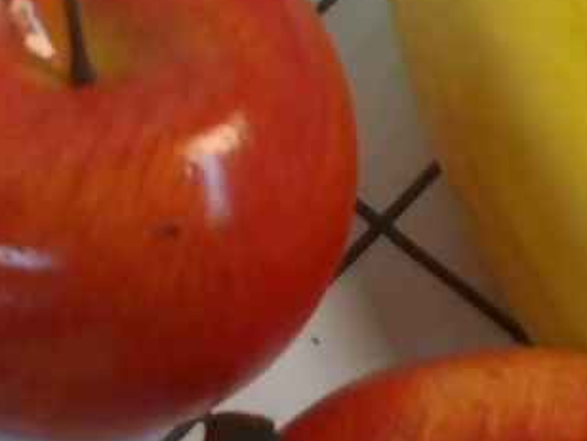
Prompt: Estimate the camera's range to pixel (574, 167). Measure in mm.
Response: 173 mm.

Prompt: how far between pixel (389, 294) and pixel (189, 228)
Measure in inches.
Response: 3.1 in.

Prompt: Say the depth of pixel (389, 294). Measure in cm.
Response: 20.6 cm.

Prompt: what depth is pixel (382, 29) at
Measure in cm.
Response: 23.2 cm.

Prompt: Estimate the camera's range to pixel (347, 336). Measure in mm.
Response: 202 mm.

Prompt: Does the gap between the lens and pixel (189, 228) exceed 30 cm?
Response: No.

